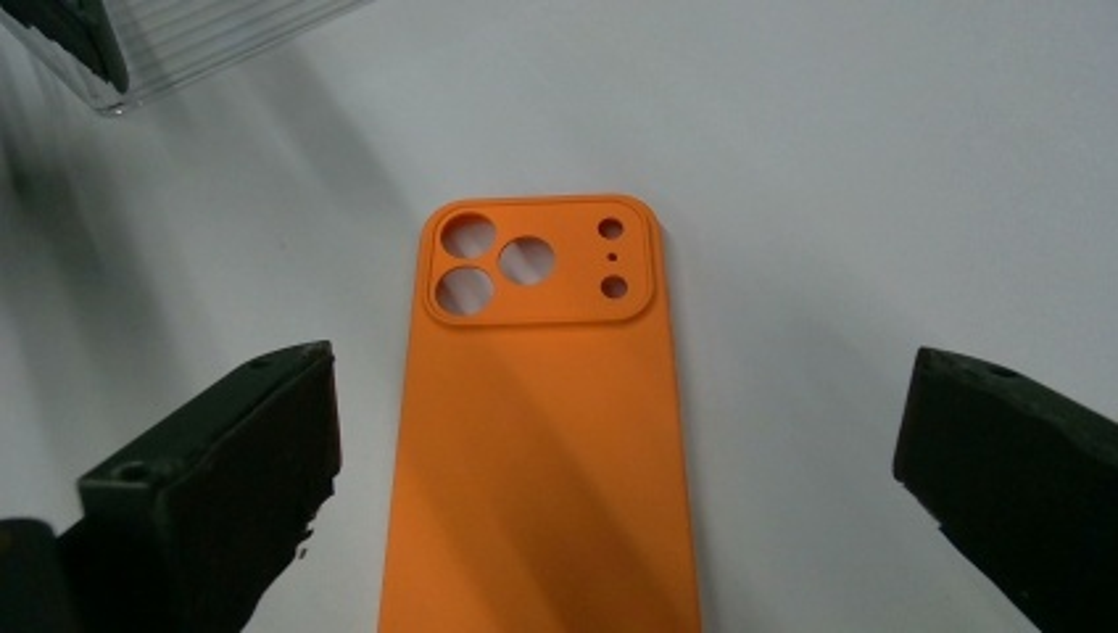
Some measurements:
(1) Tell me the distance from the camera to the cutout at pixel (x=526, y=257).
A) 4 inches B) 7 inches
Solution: B) 7 inches
